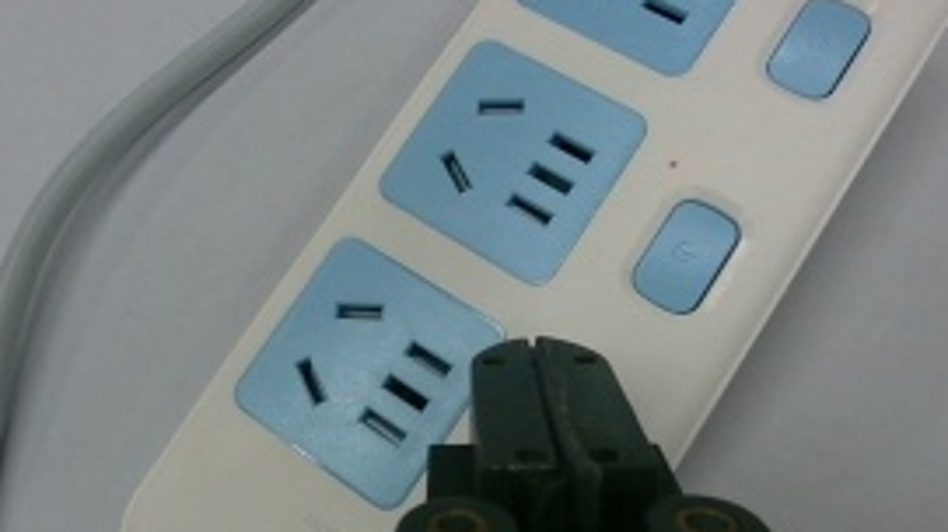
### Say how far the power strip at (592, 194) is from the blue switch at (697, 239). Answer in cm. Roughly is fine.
2 cm.

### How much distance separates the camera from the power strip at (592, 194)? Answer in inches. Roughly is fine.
5 in.

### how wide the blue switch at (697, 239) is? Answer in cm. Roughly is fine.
1 cm.

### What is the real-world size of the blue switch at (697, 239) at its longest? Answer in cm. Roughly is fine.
2 cm.

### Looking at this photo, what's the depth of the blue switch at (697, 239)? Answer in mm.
119 mm.

